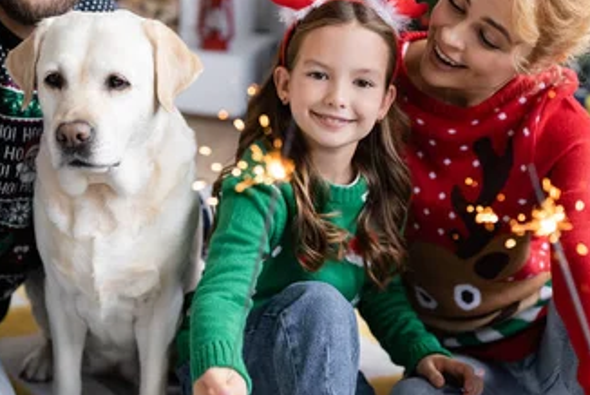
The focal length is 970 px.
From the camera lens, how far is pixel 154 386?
1.58 m

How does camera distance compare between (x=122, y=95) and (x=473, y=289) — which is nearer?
(x=122, y=95)

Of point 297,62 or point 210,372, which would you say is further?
point 297,62

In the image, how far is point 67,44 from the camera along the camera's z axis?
1.37 metres

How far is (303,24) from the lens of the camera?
4.96 feet

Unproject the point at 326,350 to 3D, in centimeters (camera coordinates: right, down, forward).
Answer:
(5, 22, 141)

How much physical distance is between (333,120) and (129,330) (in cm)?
49

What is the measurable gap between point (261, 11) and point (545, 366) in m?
3.13

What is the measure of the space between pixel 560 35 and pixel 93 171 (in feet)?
2.41

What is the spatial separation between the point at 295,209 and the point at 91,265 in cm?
33

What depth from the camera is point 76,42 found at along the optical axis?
4.49 feet

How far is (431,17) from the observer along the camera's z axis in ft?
5.19

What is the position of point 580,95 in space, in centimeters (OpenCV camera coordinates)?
(93, -34, 322)

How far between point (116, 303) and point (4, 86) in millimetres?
387

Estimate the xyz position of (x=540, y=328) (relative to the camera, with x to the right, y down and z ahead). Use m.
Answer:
(0.41, 0.22, 1.67)

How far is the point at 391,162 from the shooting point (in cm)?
157

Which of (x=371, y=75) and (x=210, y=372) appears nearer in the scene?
(x=210, y=372)

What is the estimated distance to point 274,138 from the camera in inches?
61.2

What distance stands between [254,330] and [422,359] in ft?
0.95

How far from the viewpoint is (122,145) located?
140 cm

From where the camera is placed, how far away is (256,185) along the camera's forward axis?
1472 mm
